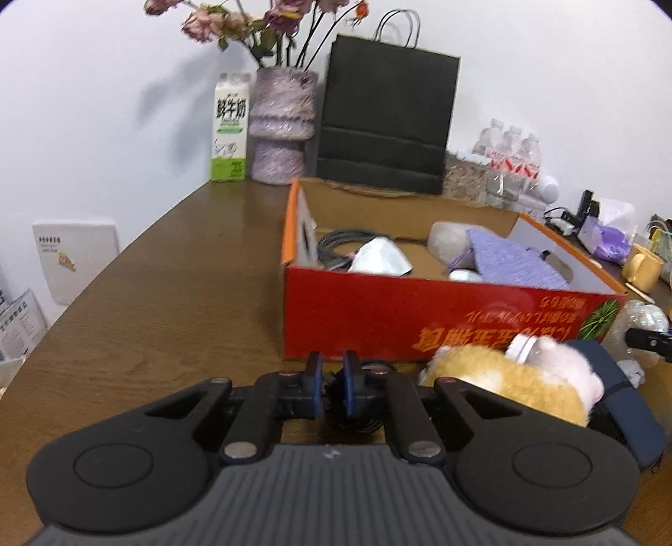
quick q: the spot at pixel (177, 383) under 30 cm from the cam?

Yep

Could you work out the distance between the spot at pixel (512, 109) and the spot at pixel (156, 208)? I need it in centimetres. Reply in plain English.

The Euclidean distance from the spot at pixel (512, 109) to the spot at pixel (156, 208) measures 97.3 cm.

Estimate the true distance between the spot at pixel (205, 98) and the spot at pixel (177, 383). I need it in centimetres. Reply in plain English.

Straight-line distance, the spot at pixel (205, 98) to the spot at pixel (177, 383): 68.4 cm.

What's the depth to the spot at pixel (176, 260)? I need it in centimetres. Reply in plain English.

In this image, the depth of the spot at pixel (176, 260) is roughly 30.6 cm.

Work out how far the spot at pixel (512, 109) is from the camera's viewpoint. I need it in centimetres. Reply in plain English.

By my estimate, the spot at pixel (512, 109) is 61.8 cm from the camera.

If you measured straight from the spot at pixel (457, 307) to the spot at pixel (176, 260) with a ruler, what would you get? I need it in centimetres. Reply in plain English.

Taking depth into account, the spot at pixel (457, 307) and the spot at pixel (176, 260) are 27.7 cm apart.

depth of the spot at pixel (156, 208)
I need it in centimetres. Reply in plain English.

The camera's distance to the spot at pixel (156, 208) comes out to 73.4 cm.

From where this photo was taken, how far away is the spot at pixel (205, 98)? I need it in centimetres. Reply in plain English.

The depth at the spot at pixel (205, 98) is 60.3 cm.

